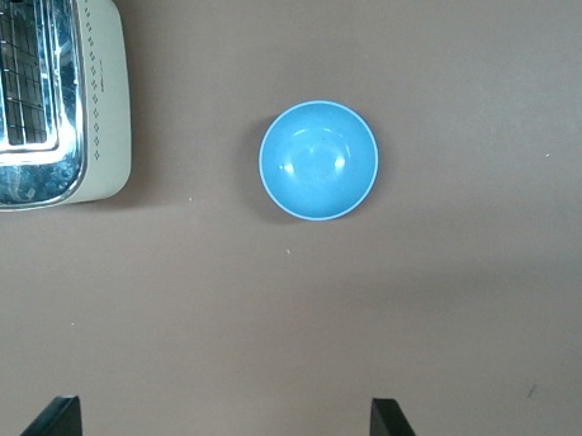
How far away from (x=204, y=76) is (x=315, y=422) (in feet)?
1.51

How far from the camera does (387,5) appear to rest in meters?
0.60

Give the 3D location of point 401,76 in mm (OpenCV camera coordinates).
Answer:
(132, -170, 612)

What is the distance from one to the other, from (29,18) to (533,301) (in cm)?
64.9

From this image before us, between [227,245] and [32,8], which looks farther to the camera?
[227,245]

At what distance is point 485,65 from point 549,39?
0.08m

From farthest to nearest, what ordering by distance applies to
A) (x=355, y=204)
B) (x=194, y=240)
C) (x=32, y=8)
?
(x=194, y=240) > (x=355, y=204) > (x=32, y=8)

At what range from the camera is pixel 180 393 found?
0.62 m

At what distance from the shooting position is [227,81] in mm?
602

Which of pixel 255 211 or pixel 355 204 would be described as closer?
pixel 355 204

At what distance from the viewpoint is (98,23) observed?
482 mm

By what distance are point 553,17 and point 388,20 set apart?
194mm

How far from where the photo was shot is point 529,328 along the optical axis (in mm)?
636

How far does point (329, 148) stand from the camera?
1.929ft

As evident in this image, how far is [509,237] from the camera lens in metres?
0.63

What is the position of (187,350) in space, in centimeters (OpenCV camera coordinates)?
(-13.4, 17.1, 61.7)

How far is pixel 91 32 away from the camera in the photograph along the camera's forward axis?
1.500 feet

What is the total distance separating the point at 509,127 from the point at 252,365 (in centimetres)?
43.3

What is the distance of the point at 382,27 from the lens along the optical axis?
606 millimetres

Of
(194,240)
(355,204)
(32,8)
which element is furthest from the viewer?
(194,240)

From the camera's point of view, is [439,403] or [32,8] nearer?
[32,8]

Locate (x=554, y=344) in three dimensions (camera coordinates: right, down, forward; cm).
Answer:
(33.4, 16.1, 63.8)

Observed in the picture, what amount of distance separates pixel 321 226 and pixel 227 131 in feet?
0.54
